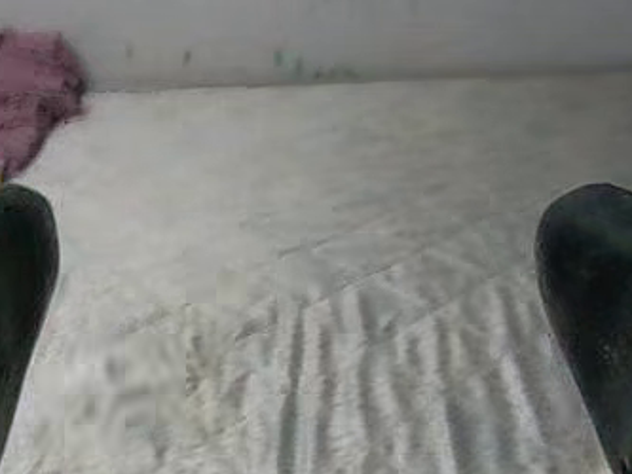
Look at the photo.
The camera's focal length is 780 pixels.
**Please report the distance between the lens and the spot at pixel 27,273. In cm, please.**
It's about 9.3 cm away.

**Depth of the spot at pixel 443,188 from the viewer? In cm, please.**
Roughly 106.9 cm from the viewpoint.

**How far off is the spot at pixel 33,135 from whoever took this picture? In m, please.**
It's about 1.266 m away.

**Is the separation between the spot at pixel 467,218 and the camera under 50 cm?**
no

